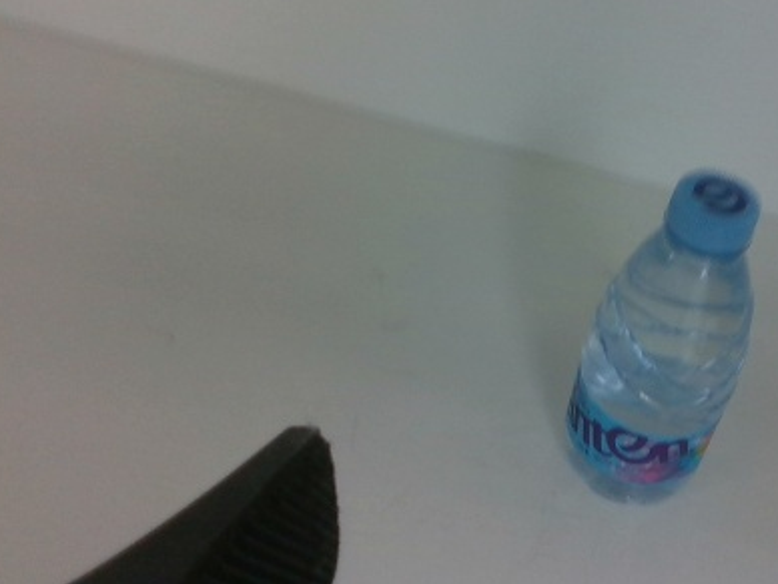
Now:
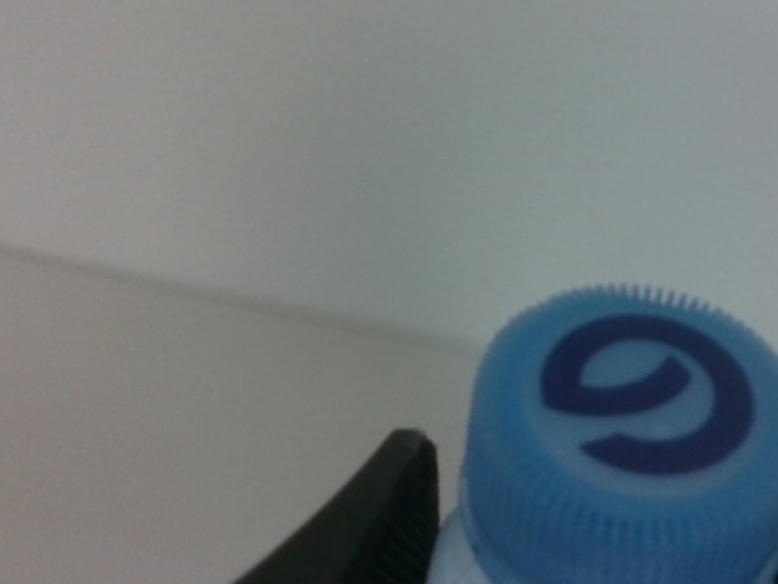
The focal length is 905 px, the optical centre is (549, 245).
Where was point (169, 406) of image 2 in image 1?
[351, 171]
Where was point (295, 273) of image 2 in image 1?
[428, 93]
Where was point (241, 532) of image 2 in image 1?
[406, 242]
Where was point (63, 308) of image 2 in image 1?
[271, 108]
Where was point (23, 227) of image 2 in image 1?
[240, 52]
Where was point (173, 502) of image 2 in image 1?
[363, 224]
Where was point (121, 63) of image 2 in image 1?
out of view
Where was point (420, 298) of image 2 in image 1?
[511, 113]
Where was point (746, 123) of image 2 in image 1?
[736, 1]
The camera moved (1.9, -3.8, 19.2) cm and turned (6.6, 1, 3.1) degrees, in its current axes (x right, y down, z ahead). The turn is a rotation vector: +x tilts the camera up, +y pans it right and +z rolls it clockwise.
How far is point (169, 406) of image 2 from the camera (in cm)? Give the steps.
Same point in image 1: (351, 171)
Lens distortion: small
Corrected for the turn = (351, 171) rotated by (-6.6, -1, -3.1) degrees = (334, 287)
Disparity in x = 334 − 169 = 165 px
Pixels from centre = 334 − 549 = -215 px
Depth = (focal length × move right − pixels from centre × move ahead) / disparity = (905 × 1.9 − (-215) × 19.2) / 165 = (1719.5 − (-4128)) / 165 = 5847.5 / 165 = 35.4 cm
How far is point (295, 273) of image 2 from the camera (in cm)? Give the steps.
Same point in image 1: (428, 93)
Lens distortion: small
Corrected for the turn = (428, 93) rotated by (-6.6, -1, -3.1) degrees = (408, 205)
Disparity in x = 408 − 295 = 113 px
Pixels from centre = 408 − 549 = -141 px
Depth = (focal length × move right − pixels from centre × move ahead) / disparity = (905 × 1.9 − (-141) × 19.2) / 113 = (1719.5 − (-2707.2)) / 113 = 4426.7 / 113 = 39.2 cm
